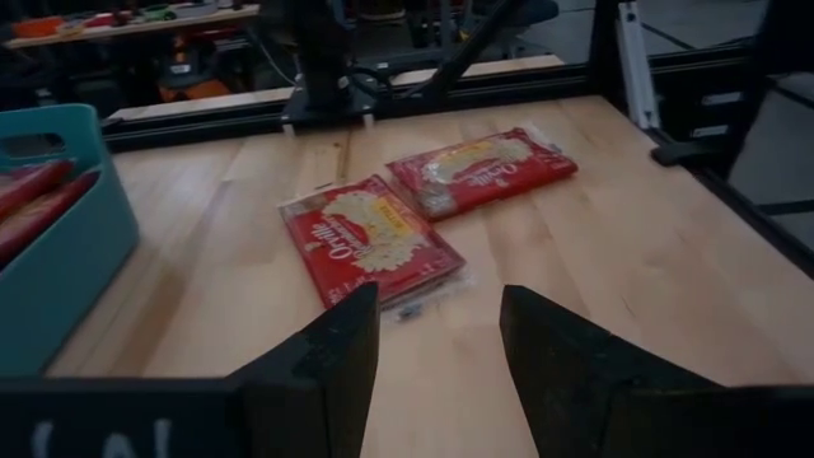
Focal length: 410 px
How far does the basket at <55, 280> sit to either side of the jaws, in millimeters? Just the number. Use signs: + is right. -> -259
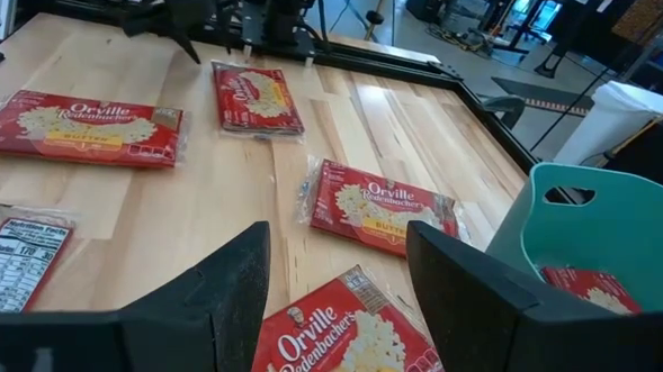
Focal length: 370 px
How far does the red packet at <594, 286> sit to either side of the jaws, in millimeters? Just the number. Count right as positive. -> 253
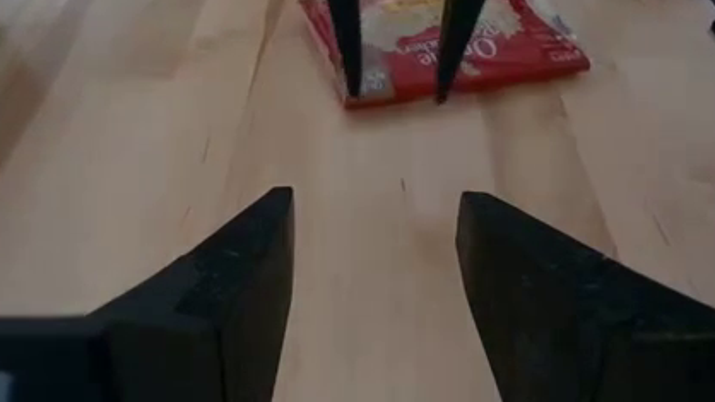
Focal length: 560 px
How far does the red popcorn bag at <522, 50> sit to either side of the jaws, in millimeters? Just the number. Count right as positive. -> 106
